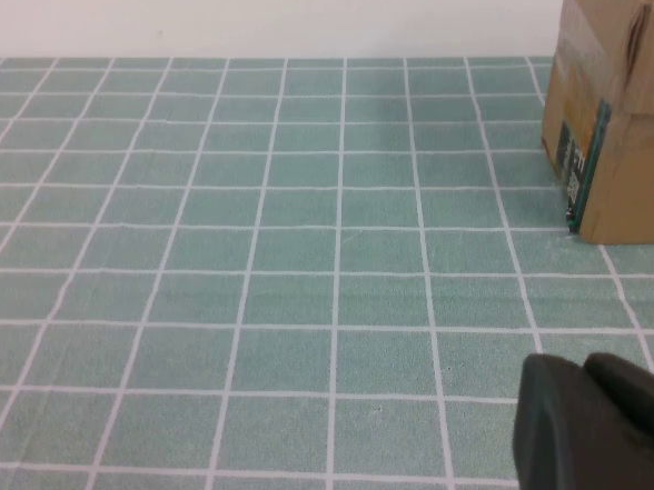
How far does the point at column 68, row 162 sit from the point at column 376, row 419 in millimeters?
Answer: 293
How far does the point at column 575, row 76 sit from the point at column 2, row 429 in millimeters?
Answer: 359
How far does the point at column 413, row 23 sit from the point at column 424, row 331 in millimeters?
Answer: 324
Which object has the greater depth, the point at column 68, row 162 or the point at column 174, row 256?
Answer: point at column 68, row 162
How much distance separates the camera from the point at column 376, row 419 in millimeters?
Answer: 294
